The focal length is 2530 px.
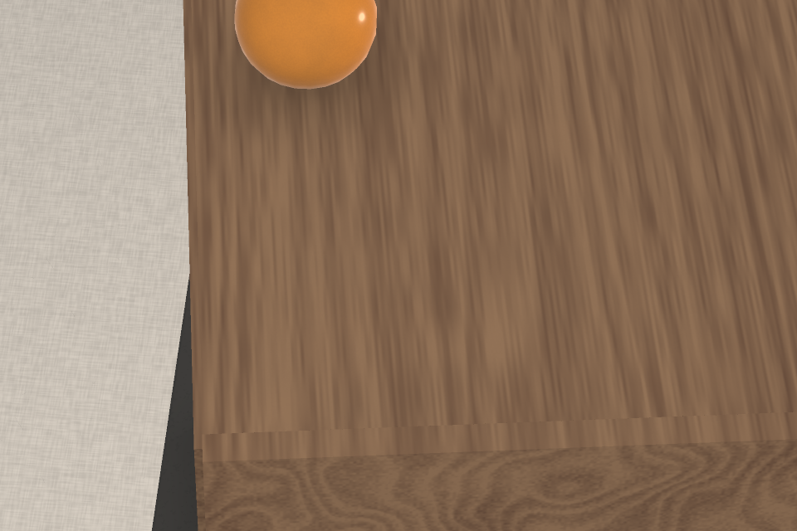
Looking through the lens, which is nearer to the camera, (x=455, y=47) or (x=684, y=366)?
(x=684, y=366)

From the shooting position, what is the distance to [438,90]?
3.911 ft

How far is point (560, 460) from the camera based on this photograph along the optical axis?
1.077 m

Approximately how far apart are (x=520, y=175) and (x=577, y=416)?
5.32 inches

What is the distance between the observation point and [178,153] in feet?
9.779

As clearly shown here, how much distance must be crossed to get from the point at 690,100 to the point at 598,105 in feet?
0.144

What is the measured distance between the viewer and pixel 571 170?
3.821 feet

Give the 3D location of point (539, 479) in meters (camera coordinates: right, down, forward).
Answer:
(0.060, 0.092, 1.088)

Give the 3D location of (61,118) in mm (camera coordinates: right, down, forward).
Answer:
(-400, -175, 3007)

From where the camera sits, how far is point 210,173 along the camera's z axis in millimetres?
1156

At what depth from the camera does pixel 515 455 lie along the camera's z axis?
3.514 feet

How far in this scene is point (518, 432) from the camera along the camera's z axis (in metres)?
1.074

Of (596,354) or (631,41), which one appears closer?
(596,354)

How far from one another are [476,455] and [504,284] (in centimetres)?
9.0

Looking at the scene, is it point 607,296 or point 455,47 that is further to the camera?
point 455,47

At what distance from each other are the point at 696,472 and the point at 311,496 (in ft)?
0.545

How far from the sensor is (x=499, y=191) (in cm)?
115.6

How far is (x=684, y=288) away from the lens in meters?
1.125

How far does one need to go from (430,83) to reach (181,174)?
1786mm

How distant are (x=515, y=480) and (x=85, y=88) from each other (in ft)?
6.627

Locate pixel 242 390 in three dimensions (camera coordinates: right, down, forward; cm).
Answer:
(-6.7, 5.3, 108.2)
